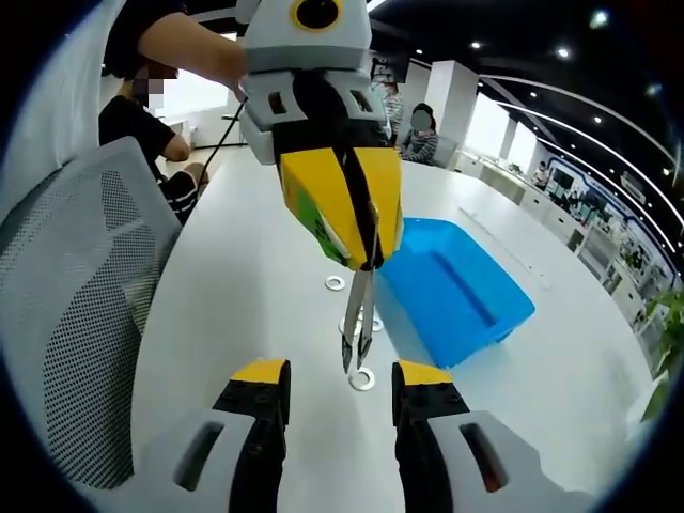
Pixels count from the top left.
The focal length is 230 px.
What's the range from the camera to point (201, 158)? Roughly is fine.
2902 mm or so.
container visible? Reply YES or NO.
YES
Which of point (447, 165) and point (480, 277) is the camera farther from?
Point (447, 165).
